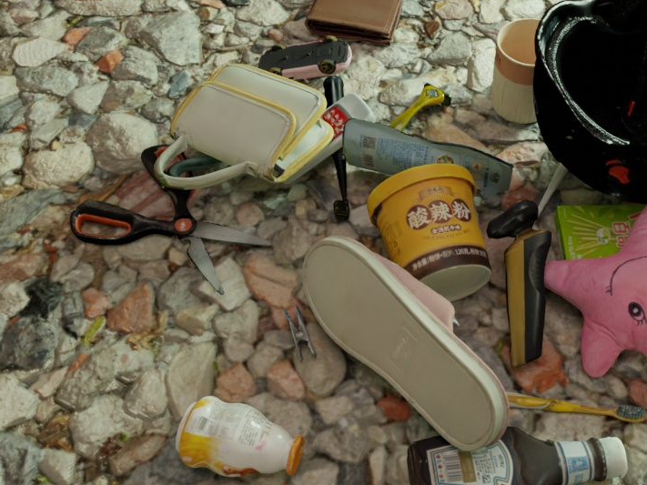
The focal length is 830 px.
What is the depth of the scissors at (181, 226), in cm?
93.1
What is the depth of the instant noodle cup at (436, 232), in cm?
87.1
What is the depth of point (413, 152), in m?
0.915
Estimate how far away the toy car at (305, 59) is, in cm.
108.2
